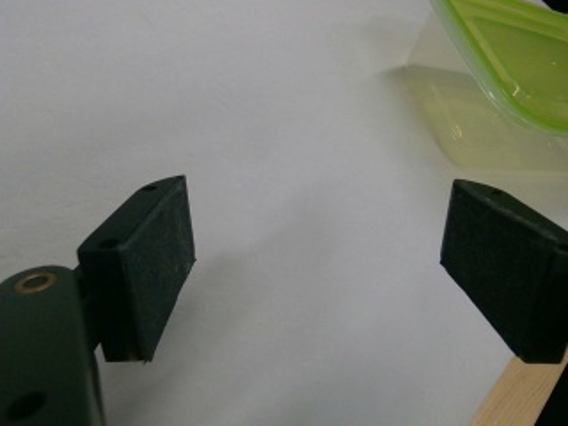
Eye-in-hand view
Input: Could you estimate how far the container at 536,80 is from the camera?
1) 19.3 cm 2) 32.3 cm
Output: 1) 19.3 cm
Input: Say whether the spot at pixel 449,109 is located less than 15 cm from the camera that shot this.
1) No 2) Yes
Output: 1) No
Input: between the spot at pixel 283,316 and the spot at pixel 510,55 which is further from camera
1) the spot at pixel 510,55 2) the spot at pixel 283,316
Output: 1) the spot at pixel 510,55
Input: I'd like to know how much farther the spot at pixel 341,391 is than the spot at pixel 96,316 from where the camera is.
1) 5.3 cm 2) 8.1 cm 3) 12.2 cm
Output: 1) 5.3 cm
Input: Report the point-to-point distance between the spot at pixel 192,293 and the container at 536,80.
1) 9.1 cm 2) 4.2 cm 3) 1.9 cm 4) 19.6 cm
Output: 4) 19.6 cm
